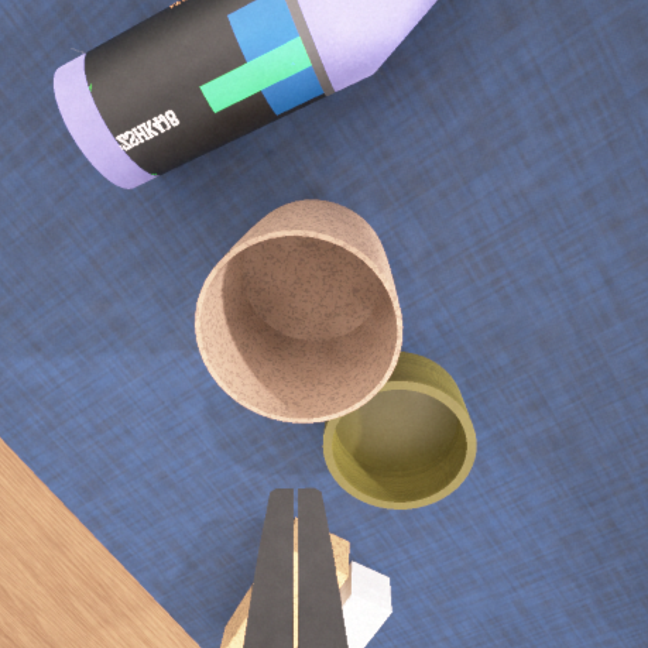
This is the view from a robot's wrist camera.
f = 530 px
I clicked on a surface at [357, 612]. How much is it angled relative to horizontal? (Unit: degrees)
0 deg.
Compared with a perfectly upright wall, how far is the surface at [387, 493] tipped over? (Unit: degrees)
1 deg.
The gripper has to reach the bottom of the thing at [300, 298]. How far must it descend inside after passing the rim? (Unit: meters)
0.078 m.
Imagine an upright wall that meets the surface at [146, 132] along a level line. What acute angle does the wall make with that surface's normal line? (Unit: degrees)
26 deg.
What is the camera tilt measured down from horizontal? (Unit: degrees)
68 deg.
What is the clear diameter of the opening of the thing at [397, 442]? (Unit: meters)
0.069 m.
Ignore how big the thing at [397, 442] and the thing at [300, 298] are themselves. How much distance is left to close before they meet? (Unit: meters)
0.015 m.
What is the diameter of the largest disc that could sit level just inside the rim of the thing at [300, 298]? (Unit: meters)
0.078 m.
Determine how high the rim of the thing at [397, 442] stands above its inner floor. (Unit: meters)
0.027 m.
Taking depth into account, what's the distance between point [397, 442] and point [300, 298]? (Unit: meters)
0.102 m.
